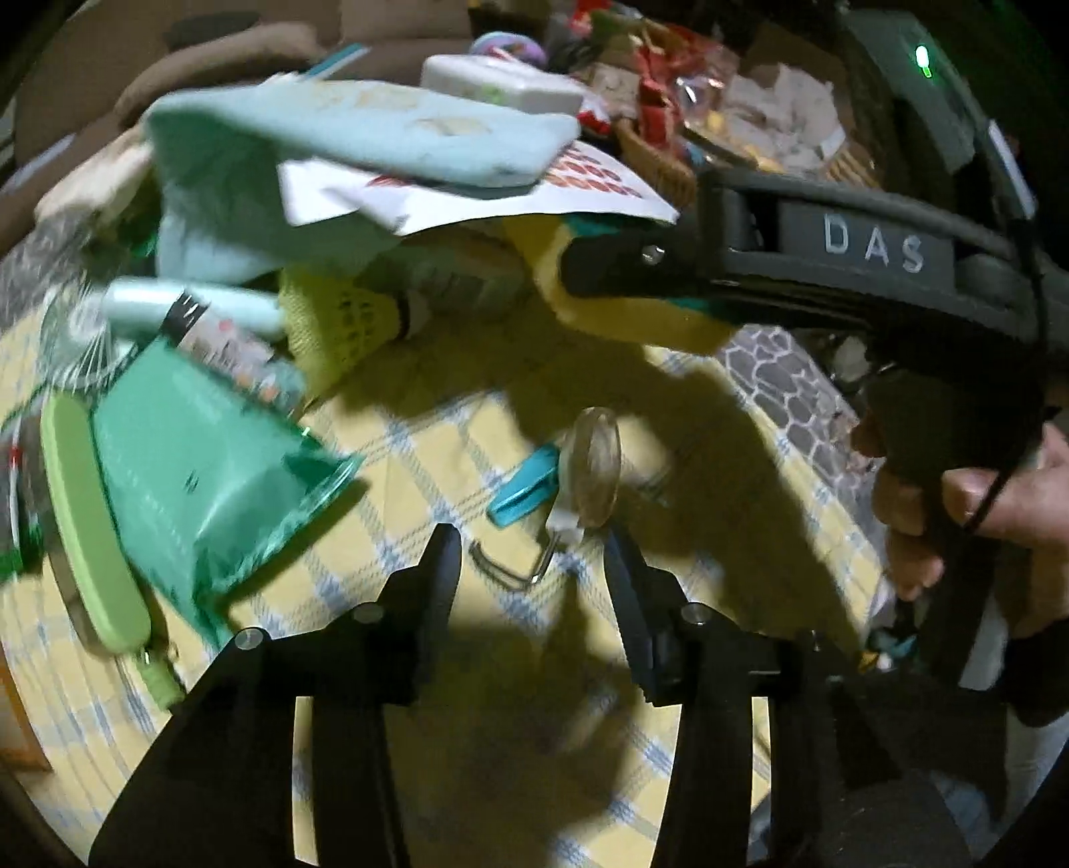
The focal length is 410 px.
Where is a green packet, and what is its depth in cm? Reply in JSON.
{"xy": [200, 481], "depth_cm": 10.2}
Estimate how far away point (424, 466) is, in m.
0.174
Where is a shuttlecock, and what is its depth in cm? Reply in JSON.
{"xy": [348, 320], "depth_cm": 16.0}
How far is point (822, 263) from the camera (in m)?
0.062
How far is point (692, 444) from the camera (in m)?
0.222
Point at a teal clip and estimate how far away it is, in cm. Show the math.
Pixel: (525, 491)
Edges: (513, 473), (542, 503)
Size in pixels = √((542 − 513)² + (503 − 473)²) = 42 px
True size ≈ 1.8 cm
Depth = focal length × true size / size in pixels = 410 × 1.8 / 42 = 17.6 cm
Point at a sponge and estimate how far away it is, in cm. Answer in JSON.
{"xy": [635, 313], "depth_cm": 13.6}
